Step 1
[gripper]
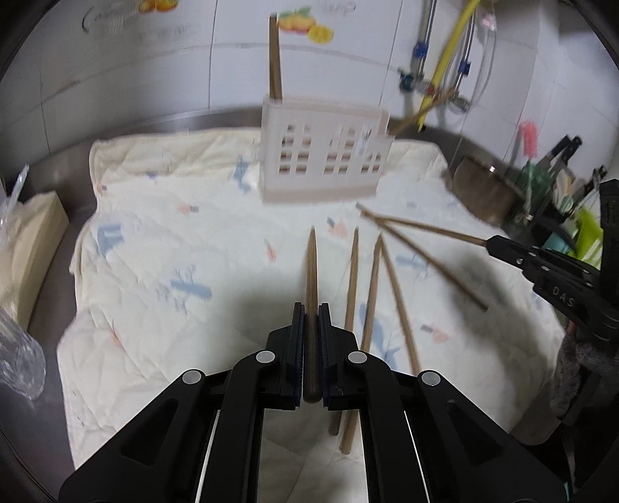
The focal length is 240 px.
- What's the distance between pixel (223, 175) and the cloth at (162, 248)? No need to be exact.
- 165 mm.
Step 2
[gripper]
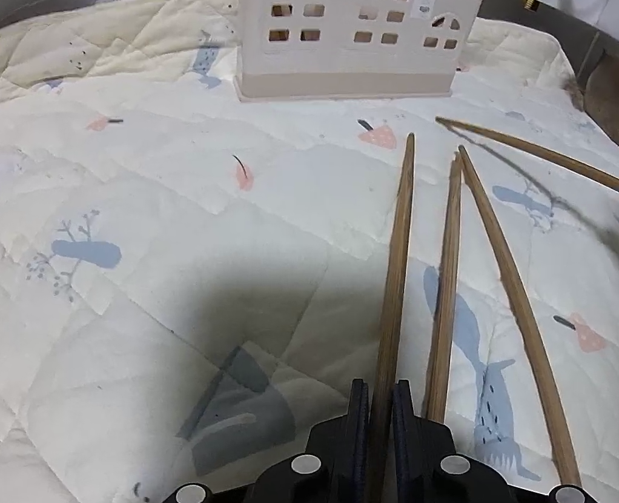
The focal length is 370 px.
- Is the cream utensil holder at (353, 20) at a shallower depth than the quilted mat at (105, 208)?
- No.
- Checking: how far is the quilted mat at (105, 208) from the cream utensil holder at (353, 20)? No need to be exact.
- 203 mm.
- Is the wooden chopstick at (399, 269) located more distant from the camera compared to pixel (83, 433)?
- Yes.
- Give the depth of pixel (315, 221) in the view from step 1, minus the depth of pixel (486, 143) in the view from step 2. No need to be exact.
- 61 mm.
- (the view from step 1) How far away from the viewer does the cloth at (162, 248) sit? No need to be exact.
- 237 mm.
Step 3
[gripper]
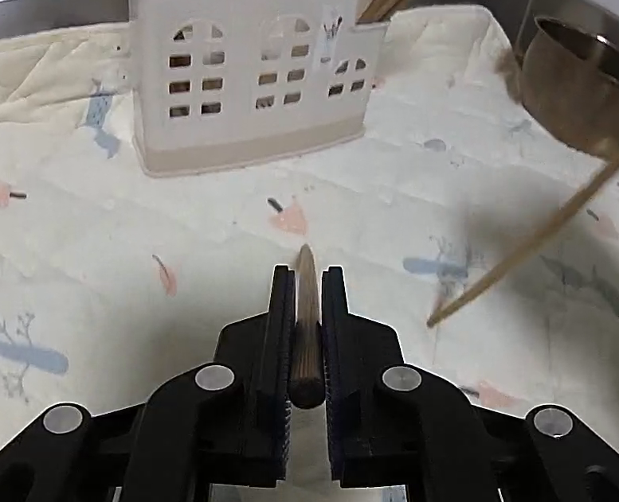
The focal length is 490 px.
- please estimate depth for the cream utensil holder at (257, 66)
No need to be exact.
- 309 mm.
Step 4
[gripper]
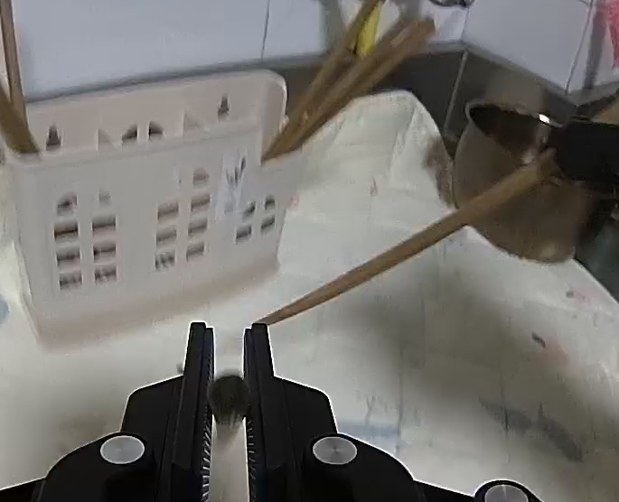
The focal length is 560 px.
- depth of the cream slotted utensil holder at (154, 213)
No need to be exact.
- 314 mm.
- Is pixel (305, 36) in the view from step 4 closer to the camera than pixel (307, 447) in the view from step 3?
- No.
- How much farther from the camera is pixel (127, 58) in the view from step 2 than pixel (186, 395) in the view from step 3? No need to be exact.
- 196 mm.
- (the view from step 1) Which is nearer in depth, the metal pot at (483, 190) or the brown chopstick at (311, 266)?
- The brown chopstick.
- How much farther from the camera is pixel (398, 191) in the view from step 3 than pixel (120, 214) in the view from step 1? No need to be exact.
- 118 mm.
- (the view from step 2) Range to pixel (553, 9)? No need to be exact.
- 366 mm.
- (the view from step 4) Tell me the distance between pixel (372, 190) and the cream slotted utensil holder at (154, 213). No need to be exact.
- 288 mm.
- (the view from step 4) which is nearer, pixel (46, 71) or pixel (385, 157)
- Pixel (46, 71).
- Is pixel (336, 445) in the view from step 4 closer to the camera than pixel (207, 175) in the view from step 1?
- Yes.
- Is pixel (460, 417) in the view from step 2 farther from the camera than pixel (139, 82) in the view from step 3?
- No.
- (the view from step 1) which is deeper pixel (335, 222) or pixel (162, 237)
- Pixel (335, 222).
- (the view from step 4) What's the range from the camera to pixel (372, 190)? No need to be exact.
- 555 mm.
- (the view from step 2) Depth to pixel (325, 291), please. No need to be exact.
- 155 mm.
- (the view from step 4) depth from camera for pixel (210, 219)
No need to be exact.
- 348 mm.
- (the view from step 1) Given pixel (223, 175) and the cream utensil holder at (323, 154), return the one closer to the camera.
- The cream utensil holder at (323, 154).
